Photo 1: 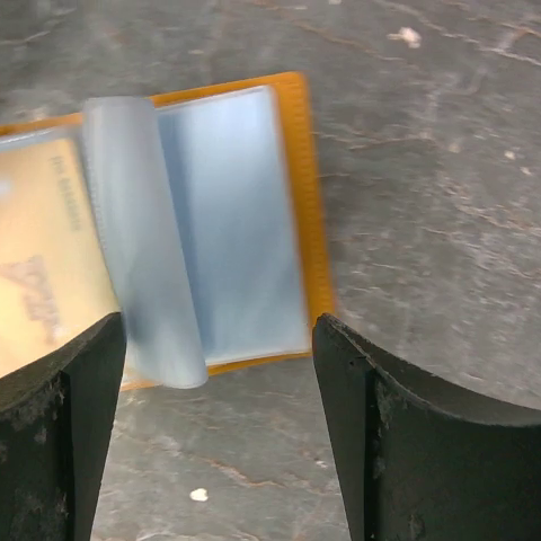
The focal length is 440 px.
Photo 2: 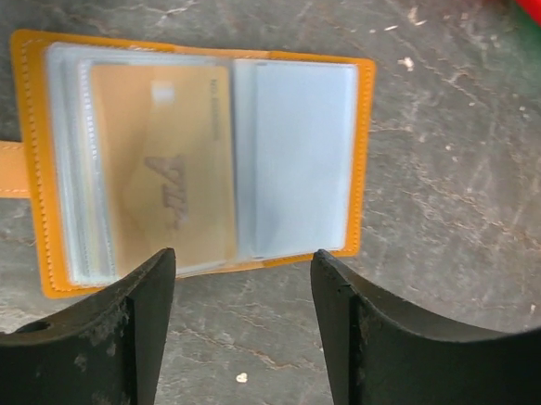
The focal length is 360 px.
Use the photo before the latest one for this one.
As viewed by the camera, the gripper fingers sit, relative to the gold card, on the right.
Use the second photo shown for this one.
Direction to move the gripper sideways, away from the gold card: right.
